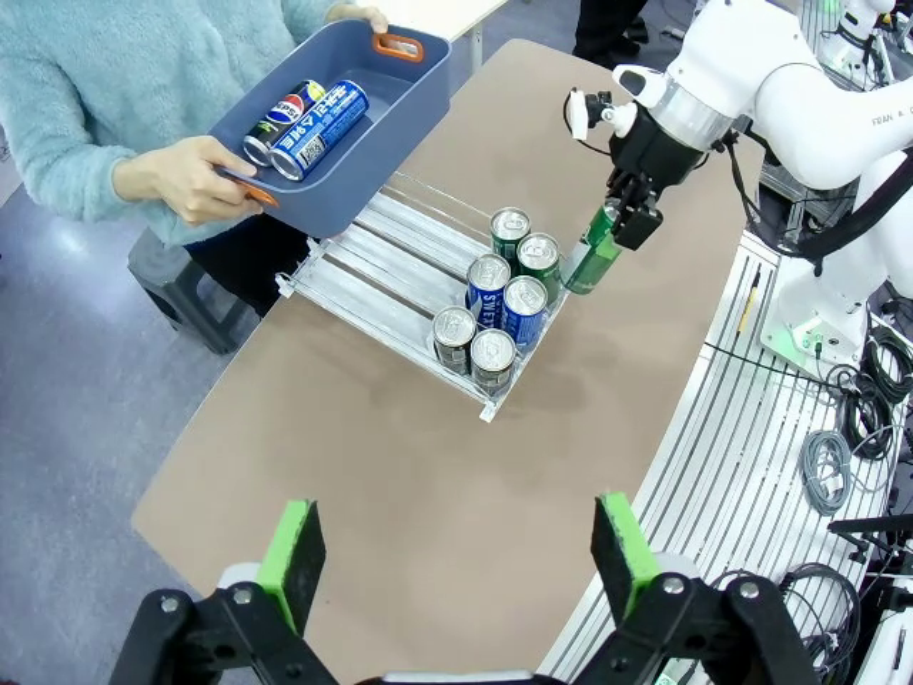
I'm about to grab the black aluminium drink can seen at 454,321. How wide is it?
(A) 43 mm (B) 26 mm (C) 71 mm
A

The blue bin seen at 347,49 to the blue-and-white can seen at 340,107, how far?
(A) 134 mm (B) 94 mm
A

